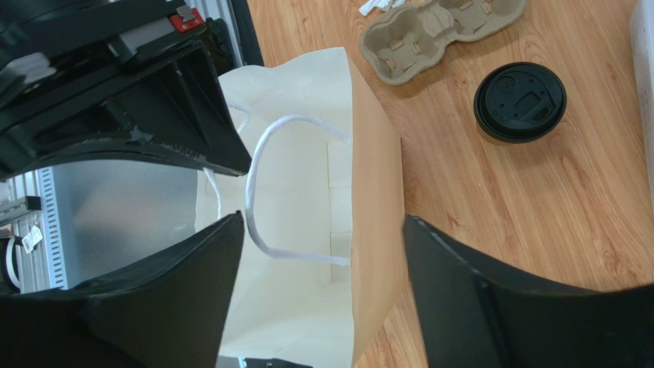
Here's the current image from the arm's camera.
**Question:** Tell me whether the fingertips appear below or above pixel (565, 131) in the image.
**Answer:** In the image, the fingertips are below pixel (565, 131).

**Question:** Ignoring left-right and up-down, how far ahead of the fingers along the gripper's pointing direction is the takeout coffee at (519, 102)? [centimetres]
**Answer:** The takeout coffee at (519, 102): 20.6 centimetres.

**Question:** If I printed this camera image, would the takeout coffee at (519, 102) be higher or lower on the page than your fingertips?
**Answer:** In the camera image, the takeout coffee at (519, 102) appears higher than the fingertips.

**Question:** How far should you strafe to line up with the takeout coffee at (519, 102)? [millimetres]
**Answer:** Just about 210 millimetres right.

